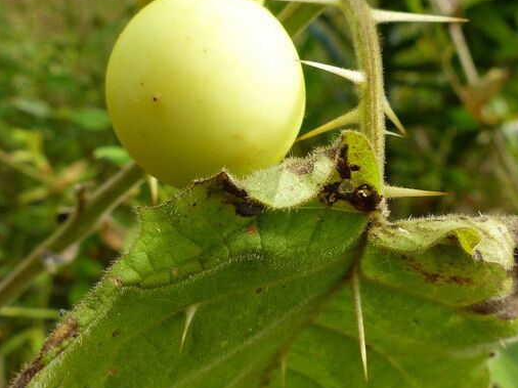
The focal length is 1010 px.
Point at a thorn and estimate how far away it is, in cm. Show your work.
Pixel: (359, 321)
Edges: (353, 270), (367, 381)
Size in pixels = √((367 − 353)² + (381 − 270)²) = 112 px
Real size ≈ 1.6 cm
Depth = focal length × real size ÷ size in pixels = 1010 × 1.6 ÷ 112 = 14.4 cm
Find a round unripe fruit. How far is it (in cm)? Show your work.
Pixel: (204, 86)
Edges: (108, 80), (304, 92)
Size in pixels = √((304 − 108)² + (92 − 80)²) = 196 px
Real size ≈ 2.8 cm
Depth = focal length × real size ÷ size in pixels = 1010 × 2.8 ÷ 196 = 14.4 cm
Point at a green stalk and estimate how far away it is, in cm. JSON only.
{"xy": [367, 66], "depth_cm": 14.5}
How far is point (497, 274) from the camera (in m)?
0.15
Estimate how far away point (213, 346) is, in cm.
15.5
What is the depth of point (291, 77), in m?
0.15
